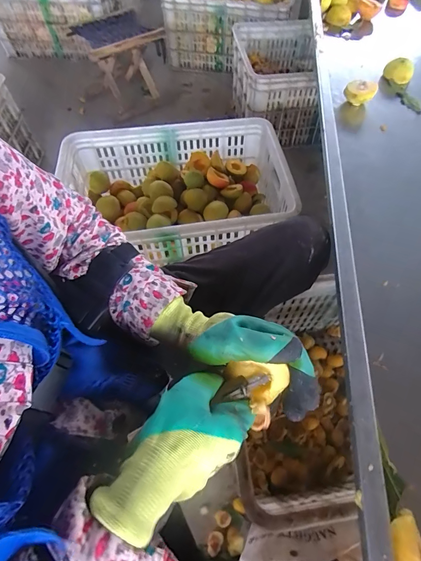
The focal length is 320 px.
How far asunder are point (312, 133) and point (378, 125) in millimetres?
488

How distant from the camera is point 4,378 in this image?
0.214 m

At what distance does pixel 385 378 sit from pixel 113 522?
1.062 feet

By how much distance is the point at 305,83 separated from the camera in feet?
3.283

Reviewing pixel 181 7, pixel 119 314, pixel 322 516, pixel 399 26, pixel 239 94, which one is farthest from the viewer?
pixel 181 7

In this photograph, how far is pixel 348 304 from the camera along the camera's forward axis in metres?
0.369

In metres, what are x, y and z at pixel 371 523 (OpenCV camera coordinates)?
(0.137, 0.207, 0.271)

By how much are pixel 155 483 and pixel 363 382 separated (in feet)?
0.729

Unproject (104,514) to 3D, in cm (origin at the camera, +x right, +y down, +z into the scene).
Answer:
(-6.8, 15.2, 21.4)

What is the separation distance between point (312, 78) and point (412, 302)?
88.0cm

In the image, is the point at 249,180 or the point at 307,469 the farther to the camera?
the point at 249,180

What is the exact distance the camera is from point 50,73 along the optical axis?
153.3 cm

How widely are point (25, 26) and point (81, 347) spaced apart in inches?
65.68

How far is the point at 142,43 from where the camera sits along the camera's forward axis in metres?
1.102

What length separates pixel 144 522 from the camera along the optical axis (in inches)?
8.69

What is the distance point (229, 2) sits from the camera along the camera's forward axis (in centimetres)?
121.5

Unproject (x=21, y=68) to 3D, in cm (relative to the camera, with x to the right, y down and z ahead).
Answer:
(-89.0, -100.5, 153.1)

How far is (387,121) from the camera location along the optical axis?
2.033 ft

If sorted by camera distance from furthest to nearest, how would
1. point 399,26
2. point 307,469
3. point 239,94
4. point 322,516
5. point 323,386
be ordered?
point 239,94, point 399,26, point 323,386, point 307,469, point 322,516

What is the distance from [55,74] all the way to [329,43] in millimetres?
1248

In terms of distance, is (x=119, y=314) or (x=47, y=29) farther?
(x=47, y=29)

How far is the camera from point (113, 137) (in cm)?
80.9
